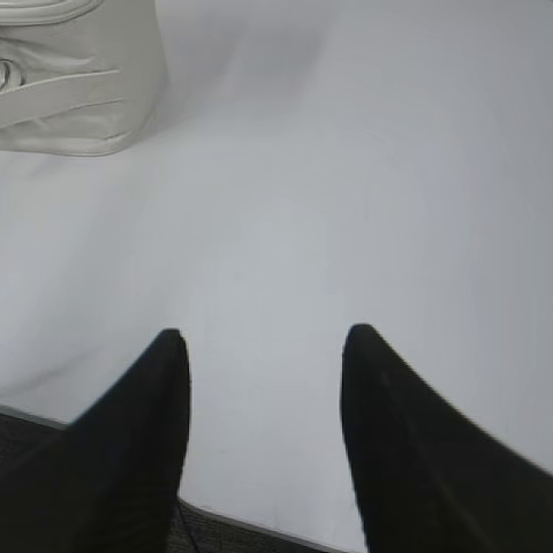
Before approaching the bag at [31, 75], how far must I move horizontally and vertically to be lined up?
Answer:
16.2 centimeters to the left and 2.2 centimeters up
Tell me the along-axis distance from the gripper's tips to the bag.
Answer:
32.9 centimeters
